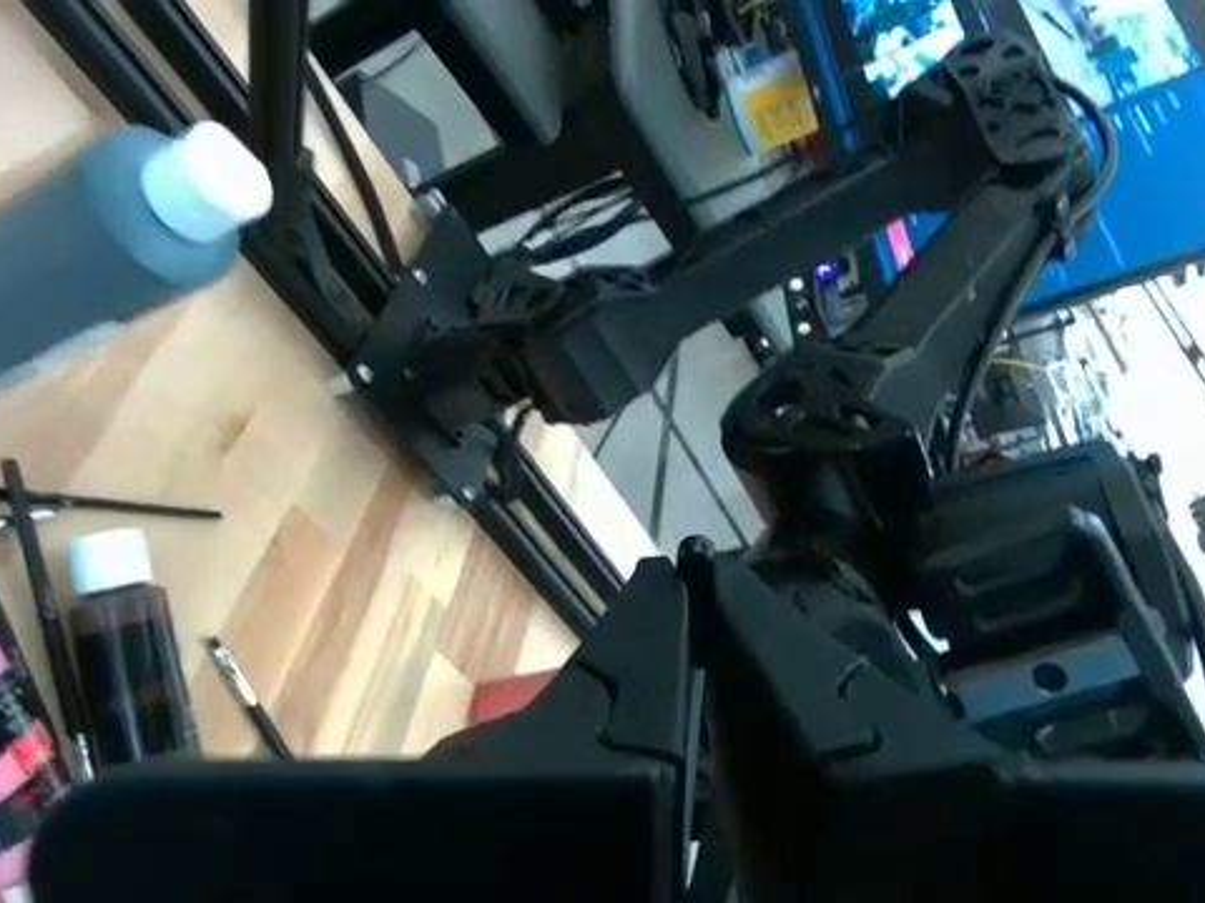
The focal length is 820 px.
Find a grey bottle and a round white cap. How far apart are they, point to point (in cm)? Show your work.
Grey bottle: pixel (109, 239), depth: about 22.6 cm
Round white cap: pixel (204, 179), depth: about 22.7 cm
Gap in the image plane: about 3.1 cm
Depth gap = 22.7 - 22.6 = 0.1 cm
Total distance = sqrt(gap in the image plane^2 + depth gap^2) = sqrt(3.1^2 + 0.1^2) = 3.1 cm
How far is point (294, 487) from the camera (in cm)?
43.3
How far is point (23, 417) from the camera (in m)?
0.318
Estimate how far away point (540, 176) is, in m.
0.766
